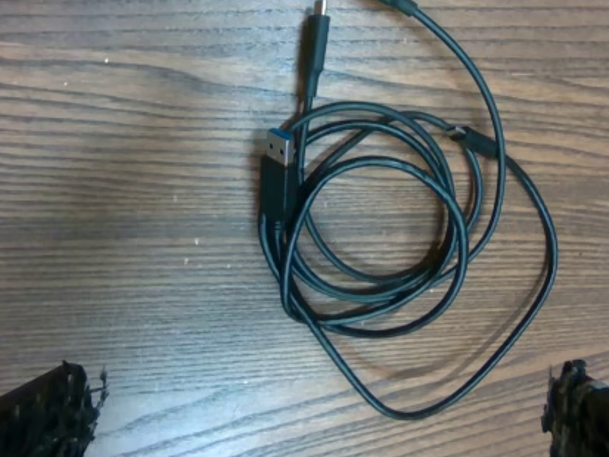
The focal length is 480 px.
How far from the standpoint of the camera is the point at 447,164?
23.5cm

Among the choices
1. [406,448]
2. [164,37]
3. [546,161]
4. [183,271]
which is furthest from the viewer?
[406,448]

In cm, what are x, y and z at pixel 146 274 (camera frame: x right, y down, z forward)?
(-7.4, 2.2, 23.0)

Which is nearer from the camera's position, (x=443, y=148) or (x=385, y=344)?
(x=443, y=148)

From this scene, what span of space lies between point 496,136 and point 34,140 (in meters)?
0.213

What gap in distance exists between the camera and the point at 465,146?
244 mm

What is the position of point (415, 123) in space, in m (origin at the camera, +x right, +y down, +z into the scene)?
(0.053, -0.051, 0.228)

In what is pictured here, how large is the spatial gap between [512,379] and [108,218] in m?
0.248

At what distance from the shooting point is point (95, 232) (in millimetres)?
221

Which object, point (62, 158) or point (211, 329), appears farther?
point (211, 329)

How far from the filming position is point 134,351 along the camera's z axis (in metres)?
0.237

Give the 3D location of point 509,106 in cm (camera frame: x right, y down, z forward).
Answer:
(10.8, -6.4, 24.7)

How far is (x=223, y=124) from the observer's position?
0.220 m

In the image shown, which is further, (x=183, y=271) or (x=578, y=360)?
(x=578, y=360)

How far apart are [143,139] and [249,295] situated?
0.090 meters

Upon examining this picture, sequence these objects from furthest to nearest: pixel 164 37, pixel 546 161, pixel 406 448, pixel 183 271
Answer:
pixel 406 448 → pixel 546 161 → pixel 183 271 → pixel 164 37

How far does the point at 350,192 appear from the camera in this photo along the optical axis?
0.787 feet

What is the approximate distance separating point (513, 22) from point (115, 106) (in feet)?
0.645

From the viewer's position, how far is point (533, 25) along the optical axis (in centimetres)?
23.9

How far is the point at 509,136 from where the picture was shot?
0.822 ft

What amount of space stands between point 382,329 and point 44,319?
0.548 ft

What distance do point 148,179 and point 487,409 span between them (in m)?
0.238

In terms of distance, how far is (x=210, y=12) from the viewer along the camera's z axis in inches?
8.19
